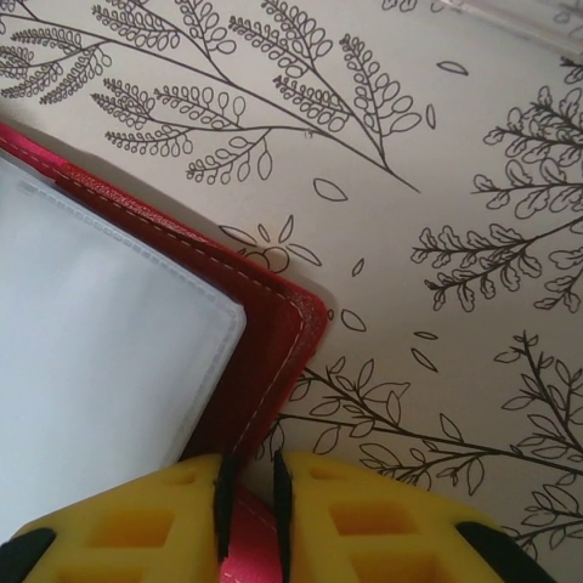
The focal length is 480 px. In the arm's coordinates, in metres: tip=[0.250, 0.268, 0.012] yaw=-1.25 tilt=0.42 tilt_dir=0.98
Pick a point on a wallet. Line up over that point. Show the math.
Wallet: at (85, 343)
Spot straight below the gripper: (253, 469)
Offset right in the image ≈ -0.030 m
Offset up in the image ≈ 0.027 m
Image right, in the arm's axes = (cos(yaw), sin(yaw)) = (cos(-1.25), sin(-1.25)) = (0.315, -0.949)
Image up, in the arm's axes = (-sin(yaw), cos(yaw)) = (0.949, 0.315)
Move = offset right * image right + offset up * image up = -0.030 * (0.315, -0.949) + 0.027 * (0.949, 0.315) = (0.016, 0.037) m
Goal = tip + move = (0.250, 0.268) + (0.016, 0.037) = (0.266, 0.305) m
Distance to move = sqrt(0.016^2 + 0.037^2) = 0.040 m
Lined up to begin with (within 0.02 m)? 0.040 >= 0.02, so no
